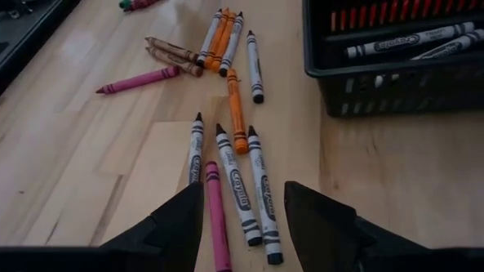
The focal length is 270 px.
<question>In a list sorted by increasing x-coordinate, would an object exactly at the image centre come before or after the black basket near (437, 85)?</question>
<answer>before</answer>
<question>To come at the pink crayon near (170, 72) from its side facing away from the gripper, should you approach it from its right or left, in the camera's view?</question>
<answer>left</answer>
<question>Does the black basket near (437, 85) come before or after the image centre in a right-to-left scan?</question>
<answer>before</answer>
